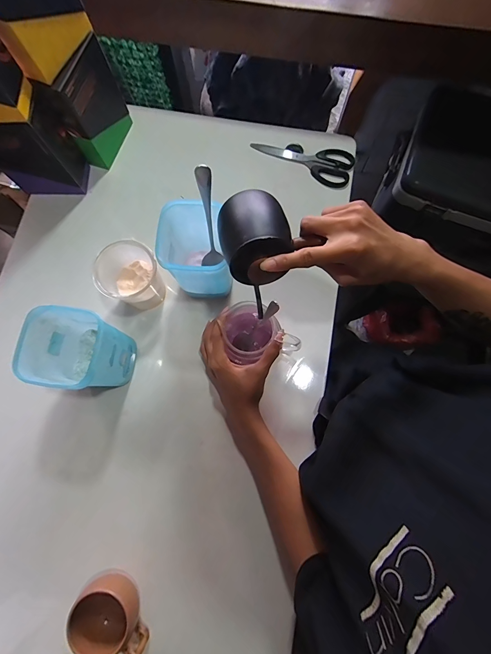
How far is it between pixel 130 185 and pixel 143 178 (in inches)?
1.09

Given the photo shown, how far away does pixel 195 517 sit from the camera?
0.461 metres

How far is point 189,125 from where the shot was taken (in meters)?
0.571

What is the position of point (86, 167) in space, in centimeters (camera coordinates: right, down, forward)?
(-29.1, -29.2, 56.9)

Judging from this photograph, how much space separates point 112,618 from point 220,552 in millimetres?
157

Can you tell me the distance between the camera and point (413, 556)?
21.9cm

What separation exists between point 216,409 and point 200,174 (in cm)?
33.3

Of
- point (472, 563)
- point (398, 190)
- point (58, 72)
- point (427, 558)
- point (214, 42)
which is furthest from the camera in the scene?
point (398, 190)

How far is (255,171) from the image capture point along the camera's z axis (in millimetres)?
590

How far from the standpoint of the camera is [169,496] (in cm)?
46.7

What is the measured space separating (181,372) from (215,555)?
0.269 m

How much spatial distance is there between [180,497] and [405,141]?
0.893 m

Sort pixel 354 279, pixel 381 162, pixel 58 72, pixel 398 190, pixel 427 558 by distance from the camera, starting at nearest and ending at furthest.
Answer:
pixel 427 558, pixel 354 279, pixel 58 72, pixel 398 190, pixel 381 162

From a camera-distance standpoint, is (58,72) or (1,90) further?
(58,72)

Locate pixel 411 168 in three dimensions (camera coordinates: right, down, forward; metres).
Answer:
(0.366, -0.349, 0.682)

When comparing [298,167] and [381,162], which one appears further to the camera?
[381,162]

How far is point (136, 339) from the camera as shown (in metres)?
0.516

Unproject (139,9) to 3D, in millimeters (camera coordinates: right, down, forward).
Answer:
(-171, -514, 502)

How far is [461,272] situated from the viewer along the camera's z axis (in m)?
0.351

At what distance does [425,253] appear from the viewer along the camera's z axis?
334 millimetres

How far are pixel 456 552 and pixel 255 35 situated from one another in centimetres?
69.5

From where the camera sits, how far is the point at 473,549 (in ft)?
0.623

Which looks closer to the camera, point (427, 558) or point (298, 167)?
point (427, 558)
